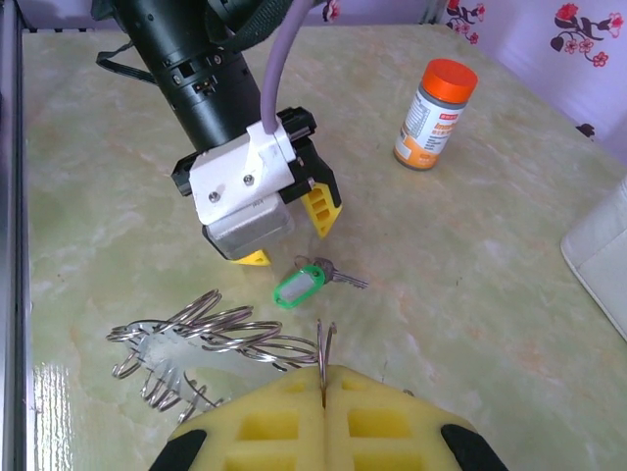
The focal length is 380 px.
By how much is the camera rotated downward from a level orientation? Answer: about 50°
